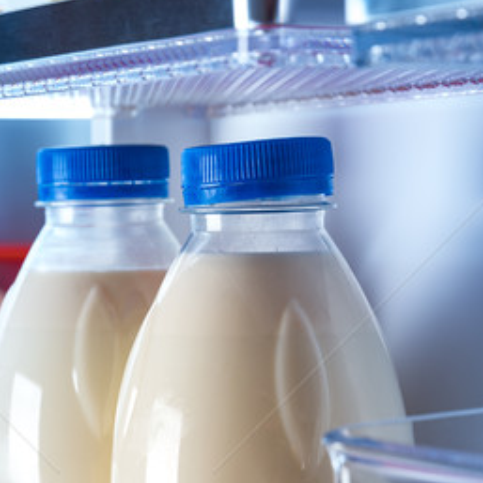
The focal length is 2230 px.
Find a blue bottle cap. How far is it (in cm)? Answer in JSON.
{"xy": [258, 170], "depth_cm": 61.4}
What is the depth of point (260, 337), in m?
0.628
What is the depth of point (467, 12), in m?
0.552
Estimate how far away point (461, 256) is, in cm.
66.1
